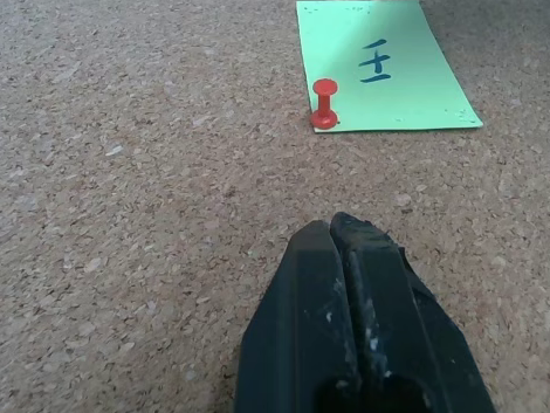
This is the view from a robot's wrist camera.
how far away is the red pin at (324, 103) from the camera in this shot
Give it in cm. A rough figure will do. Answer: 13
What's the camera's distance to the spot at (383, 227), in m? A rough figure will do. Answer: 0.11
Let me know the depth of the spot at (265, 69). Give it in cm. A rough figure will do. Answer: 16
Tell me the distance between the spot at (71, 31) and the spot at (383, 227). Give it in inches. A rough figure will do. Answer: 5
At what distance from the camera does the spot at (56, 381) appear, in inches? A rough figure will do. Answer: 4
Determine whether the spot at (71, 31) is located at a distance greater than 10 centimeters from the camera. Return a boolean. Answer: true
